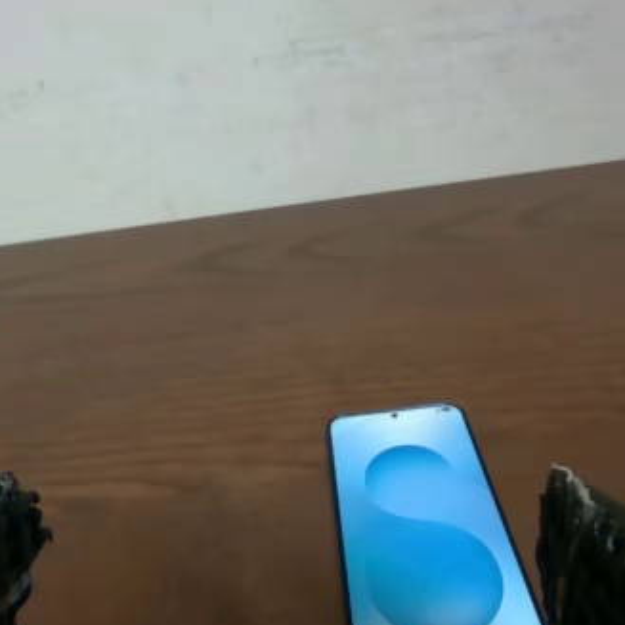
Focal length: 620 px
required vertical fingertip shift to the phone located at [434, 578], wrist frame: Down 14.3 cm
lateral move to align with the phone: Right 5.8 cm
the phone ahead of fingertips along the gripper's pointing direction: 10.6 cm
